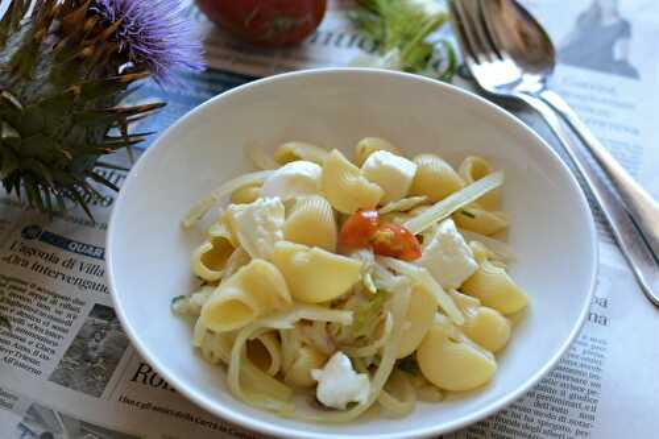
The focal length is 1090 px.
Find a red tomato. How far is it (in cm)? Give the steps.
Location: (396, 243)
Opposite edges: (373, 235), (419, 251)
Size in the image = √((419 - 373)² + (251 - 235)²) = 49 px
Actual size ≈ 2.1 cm
Distance from the camera = focal length · actual size / size in the image = 1090 · 2.1 / 49 = 46.7 cm
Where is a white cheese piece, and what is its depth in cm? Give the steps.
Location: (448, 256)
Opposite edges: (440, 223), (456, 288)
Size in the image = √((456 - 440)² + (288 - 223)²) = 67 px
Actual size ≈ 2.9 cm
Distance from the camera = focal length · actual size / size in the image = 1090 · 2.9 / 67 = 47.2 cm
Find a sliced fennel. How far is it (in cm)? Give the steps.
Location: (454, 202)
Opposite edges: (406, 228), (502, 174)
Size in the image = √((502 - 406)² + (228 - 174)²) = 110 px
Actual size ≈ 5.1 cm
Distance from the camera = focal length · actual size / size in the image = 1090 · 5.1 / 110 = 50.5 cm
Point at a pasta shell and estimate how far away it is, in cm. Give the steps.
Location: (315, 272)
Opposite edges: (272, 259), (356, 282)
Size in the image = √((356 - 272)² + (282 - 259)²) = 87 px
Actual size ≈ 3.6 cm
Distance from the camera = focal length · actual size / size in the image = 1090 · 3.6 / 87 = 45.1 cm
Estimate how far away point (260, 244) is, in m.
0.464
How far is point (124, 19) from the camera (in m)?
0.526
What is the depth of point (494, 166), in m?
0.530
